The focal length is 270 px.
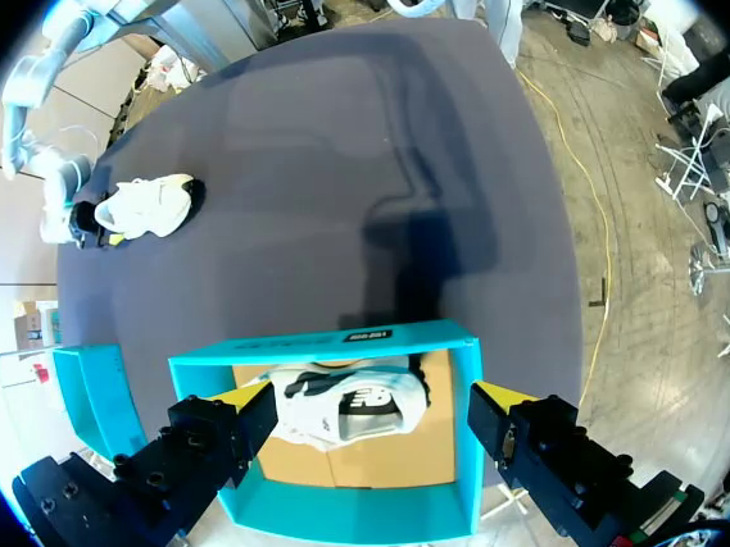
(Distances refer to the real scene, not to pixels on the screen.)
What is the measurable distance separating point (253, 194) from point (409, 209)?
0.260 metres

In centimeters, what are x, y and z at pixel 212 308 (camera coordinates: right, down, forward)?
(-26.9, 5.9, 42.1)

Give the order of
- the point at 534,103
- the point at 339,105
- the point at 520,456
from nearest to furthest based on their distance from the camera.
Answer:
1. the point at 520,456
2. the point at 339,105
3. the point at 534,103

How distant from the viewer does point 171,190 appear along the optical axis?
37.4cm

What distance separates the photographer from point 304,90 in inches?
16.55

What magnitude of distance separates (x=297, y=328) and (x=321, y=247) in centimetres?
12.7

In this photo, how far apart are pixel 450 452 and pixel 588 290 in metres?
1.212

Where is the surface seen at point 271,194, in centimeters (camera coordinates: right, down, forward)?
(-15.4, -13.1, 41.5)

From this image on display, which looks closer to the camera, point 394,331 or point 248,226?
point 394,331

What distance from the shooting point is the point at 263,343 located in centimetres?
33.7

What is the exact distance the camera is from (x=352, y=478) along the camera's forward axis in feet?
1.203

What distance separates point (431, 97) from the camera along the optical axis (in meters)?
0.388

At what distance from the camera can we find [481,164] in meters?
0.373

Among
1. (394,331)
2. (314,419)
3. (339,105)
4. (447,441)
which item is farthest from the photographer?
(339,105)

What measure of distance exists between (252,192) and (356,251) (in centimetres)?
21.1

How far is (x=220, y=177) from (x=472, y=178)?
43.9 cm

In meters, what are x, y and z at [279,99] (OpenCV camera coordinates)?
(-0.168, -0.337, 0.427)

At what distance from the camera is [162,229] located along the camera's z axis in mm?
420

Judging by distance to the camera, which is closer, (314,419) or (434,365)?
(314,419)

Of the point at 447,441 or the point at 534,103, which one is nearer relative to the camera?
the point at 447,441

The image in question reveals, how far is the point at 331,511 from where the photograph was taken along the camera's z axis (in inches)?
12.02

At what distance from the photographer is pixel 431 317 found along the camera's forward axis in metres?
0.372

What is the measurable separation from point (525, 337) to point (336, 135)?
0.438 metres
